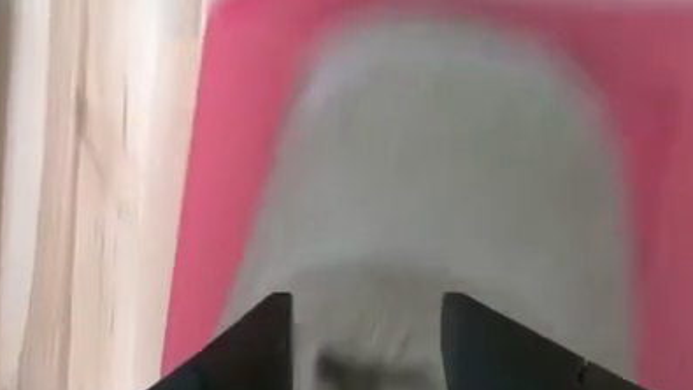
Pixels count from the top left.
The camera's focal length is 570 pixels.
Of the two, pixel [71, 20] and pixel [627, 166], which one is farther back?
Pixel [71, 20]
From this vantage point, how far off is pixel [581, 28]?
About 0.245 meters
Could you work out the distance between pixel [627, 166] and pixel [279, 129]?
About 0.151 meters
